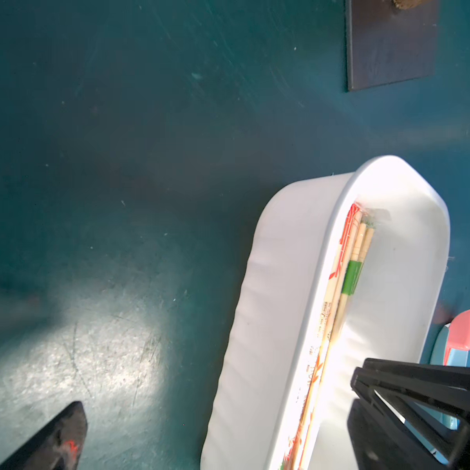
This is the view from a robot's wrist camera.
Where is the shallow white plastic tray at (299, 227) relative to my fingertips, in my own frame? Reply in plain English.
From the current fingertip position, the shallow white plastic tray at (299, 227) is reached by moving 4.0 cm right, 3.6 cm up and 5.8 cm forward.
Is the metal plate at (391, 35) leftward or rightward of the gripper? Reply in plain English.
In this image, the metal plate at (391, 35) sits on the gripper's right.
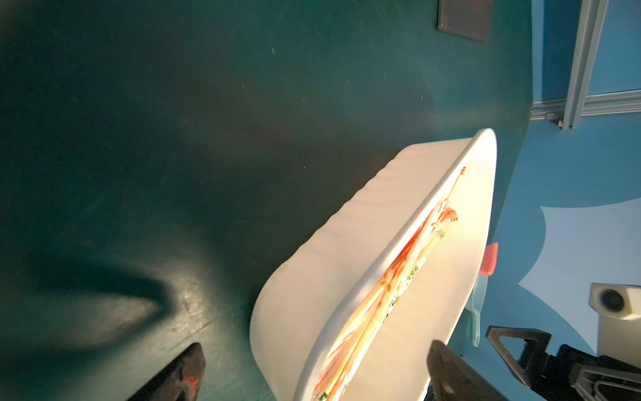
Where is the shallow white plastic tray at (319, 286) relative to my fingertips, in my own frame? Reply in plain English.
From the current fingertip position, the shallow white plastic tray at (319, 286) is reached by moving 0.1 cm right, 0.5 cm up and 2.2 cm forward.
